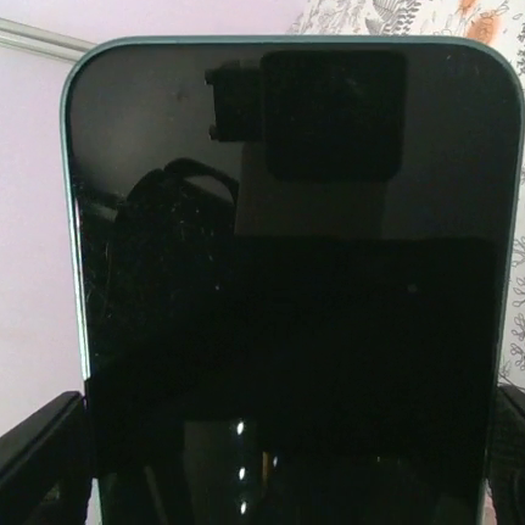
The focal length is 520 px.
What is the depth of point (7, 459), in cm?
6.9
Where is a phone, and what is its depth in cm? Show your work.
Location: (291, 166)
Opposite edges: (78, 281), (506, 281)
Apparent size = 506 - 78 = 428 px
Real size ≈ 7.7 cm
Depth = focal length × real size / apparent size = 520 × 7.7 / 428 = 9.4 cm
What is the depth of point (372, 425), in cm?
9.5
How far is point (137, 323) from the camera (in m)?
0.10
